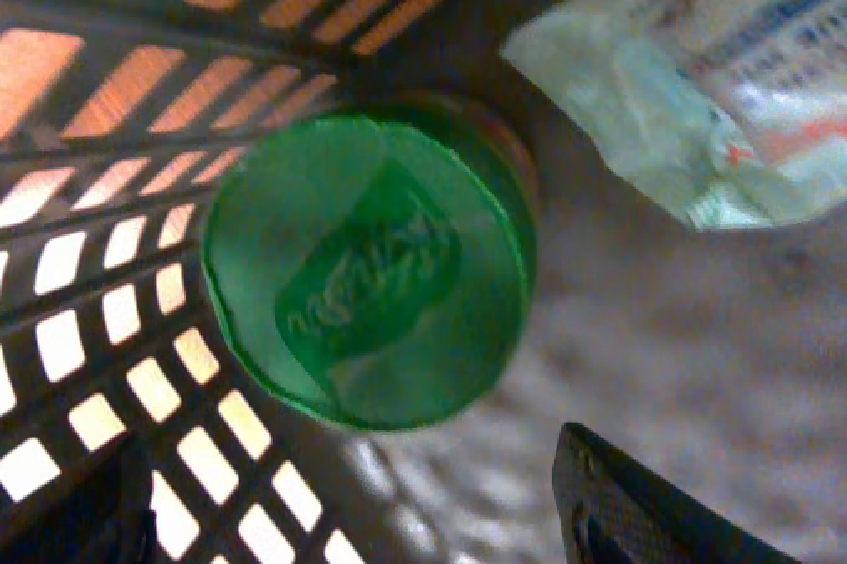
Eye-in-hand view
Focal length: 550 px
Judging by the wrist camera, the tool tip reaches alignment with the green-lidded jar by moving up.
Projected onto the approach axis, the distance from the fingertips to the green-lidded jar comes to 27 millimeters.
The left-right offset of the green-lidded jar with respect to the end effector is 4 millimeters to the right.
